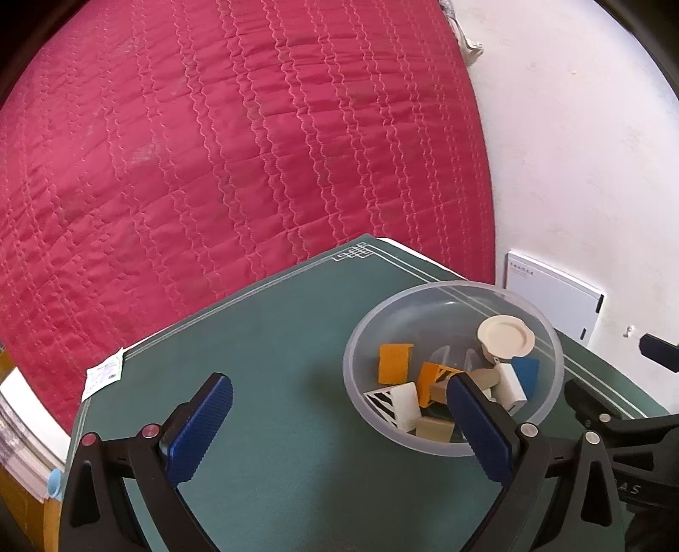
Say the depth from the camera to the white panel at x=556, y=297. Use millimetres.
654 millimetres.
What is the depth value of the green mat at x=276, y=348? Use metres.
0.351 metres.
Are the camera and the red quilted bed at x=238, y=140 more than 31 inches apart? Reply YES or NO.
NO.
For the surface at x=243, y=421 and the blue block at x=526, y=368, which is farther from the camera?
The surface at x=243, y=421.
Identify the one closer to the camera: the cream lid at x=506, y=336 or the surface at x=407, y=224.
The cream lid at x=506, y=336.
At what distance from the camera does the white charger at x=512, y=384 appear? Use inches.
7.2 inches.
